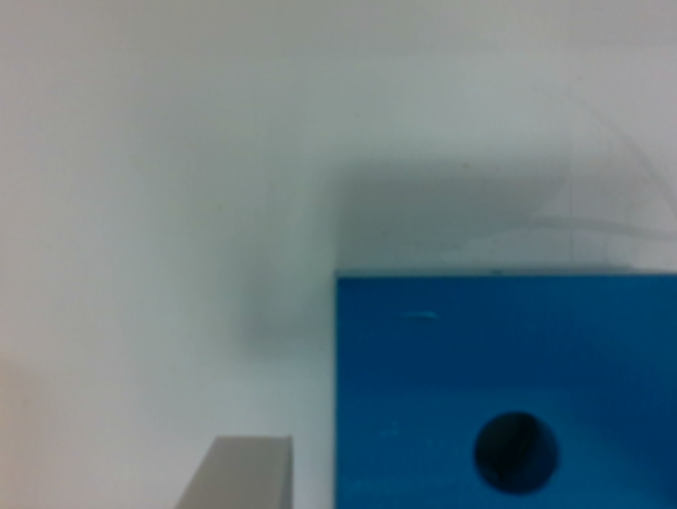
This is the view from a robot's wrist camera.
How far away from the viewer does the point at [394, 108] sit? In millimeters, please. around 177 millimeters
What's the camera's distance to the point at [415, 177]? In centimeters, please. around 17.8 centimeters
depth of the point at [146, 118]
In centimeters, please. around 17.6 centimeters
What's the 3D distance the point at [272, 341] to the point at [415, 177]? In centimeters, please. around 5.0 centimeters
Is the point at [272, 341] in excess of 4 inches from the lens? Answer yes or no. yes
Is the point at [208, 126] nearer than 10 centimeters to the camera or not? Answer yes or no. no
